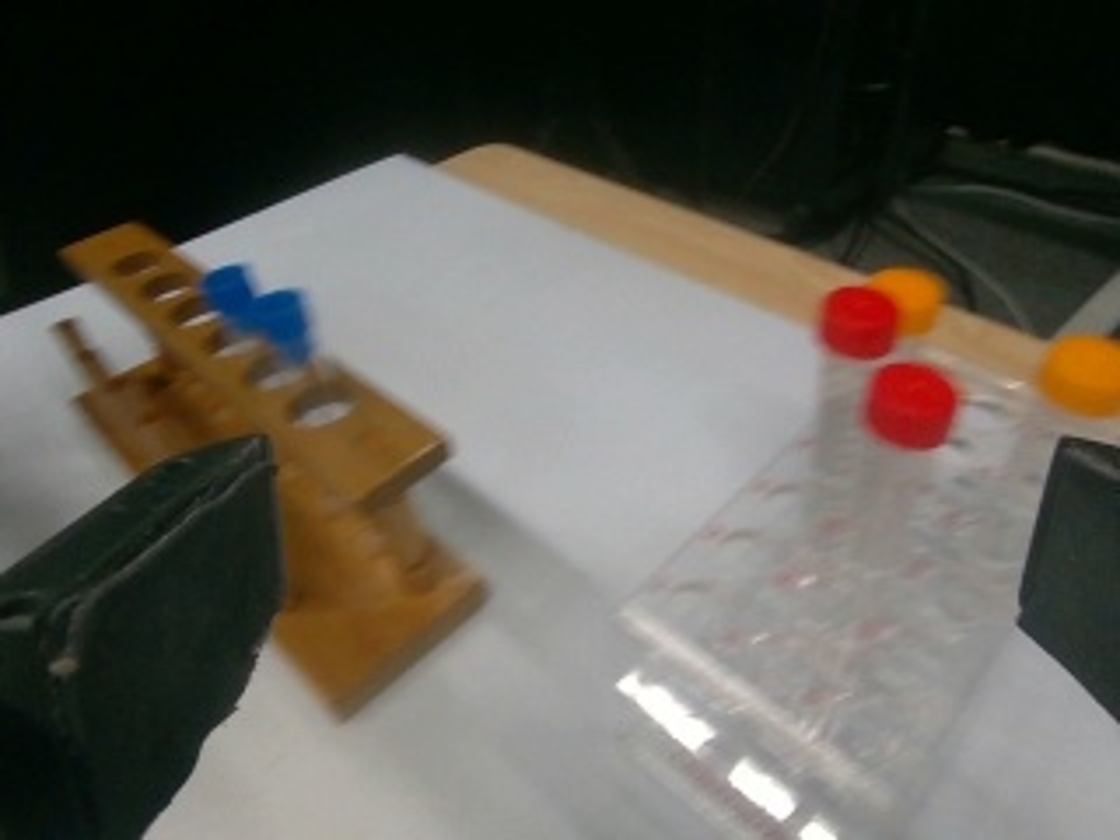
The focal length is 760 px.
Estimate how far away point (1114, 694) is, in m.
0.074
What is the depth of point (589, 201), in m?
0.578
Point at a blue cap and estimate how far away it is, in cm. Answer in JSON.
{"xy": [278, 313], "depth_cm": 22.6}
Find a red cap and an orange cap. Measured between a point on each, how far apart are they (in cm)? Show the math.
Red cap: pixel (911, 393), depth ≈ 17.3 cm
Orange cap: pixel (1090, 372), depth ≈ 18.4 cm
Difference across the image ≈ 4.9 cm
Depth difference = 18.4 - 17.3 = 1.1 cm
Straight-line distance = √(difference across the image² + depth difference²) = √(4.9² + 1.1²) = 5.0 cm
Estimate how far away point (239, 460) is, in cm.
7.8
